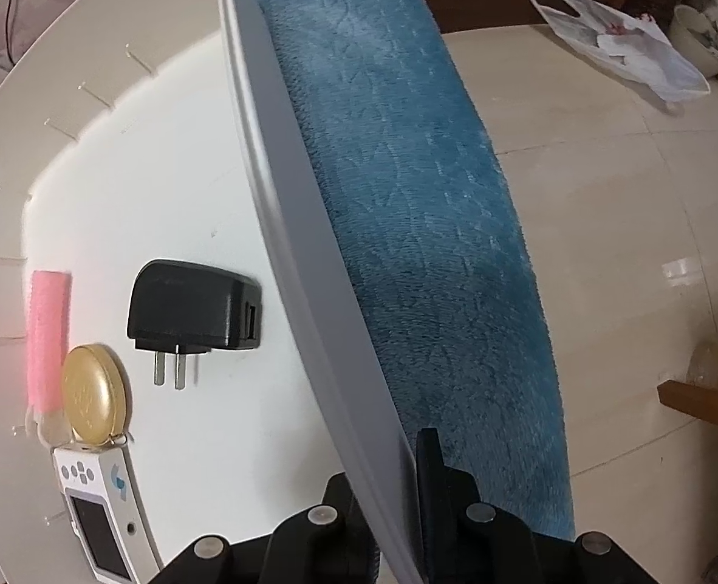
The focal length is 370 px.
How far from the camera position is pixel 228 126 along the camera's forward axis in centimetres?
16.3

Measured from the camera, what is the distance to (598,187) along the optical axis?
2.433 feet

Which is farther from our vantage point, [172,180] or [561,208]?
[561,208]

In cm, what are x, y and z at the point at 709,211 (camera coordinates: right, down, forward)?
(94.2, -27.4, 67.4)

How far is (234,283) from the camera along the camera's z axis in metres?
0.131

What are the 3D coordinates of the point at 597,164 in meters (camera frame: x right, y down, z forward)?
(0.567, -0.336, 0.748)

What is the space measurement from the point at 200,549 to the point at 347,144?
0.481 ft

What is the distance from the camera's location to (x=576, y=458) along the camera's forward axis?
0.684 m

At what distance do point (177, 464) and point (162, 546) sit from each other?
0.060 m

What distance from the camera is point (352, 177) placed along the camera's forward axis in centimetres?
14.5

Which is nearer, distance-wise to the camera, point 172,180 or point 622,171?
point 172,180

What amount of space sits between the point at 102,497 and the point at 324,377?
6.39 inches

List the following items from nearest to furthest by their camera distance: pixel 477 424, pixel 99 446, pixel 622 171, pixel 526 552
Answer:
pixel 526 552, pixel 477 424, pixel 99 446, pixel 622 171

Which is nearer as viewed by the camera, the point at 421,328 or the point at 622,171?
the point at 421,328

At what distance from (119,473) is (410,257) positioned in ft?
0.583

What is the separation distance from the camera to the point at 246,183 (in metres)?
0.156

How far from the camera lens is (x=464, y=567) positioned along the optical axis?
0.198 feet

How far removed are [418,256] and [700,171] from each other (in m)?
1.135

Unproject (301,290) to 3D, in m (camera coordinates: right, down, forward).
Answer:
(-0.012, 0.000, 0.075)

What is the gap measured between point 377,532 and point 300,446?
75 millimetres

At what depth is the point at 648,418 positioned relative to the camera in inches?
25.80

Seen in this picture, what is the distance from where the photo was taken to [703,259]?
0.667 meters

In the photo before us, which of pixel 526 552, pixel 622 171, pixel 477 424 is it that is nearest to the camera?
pixel 526 552
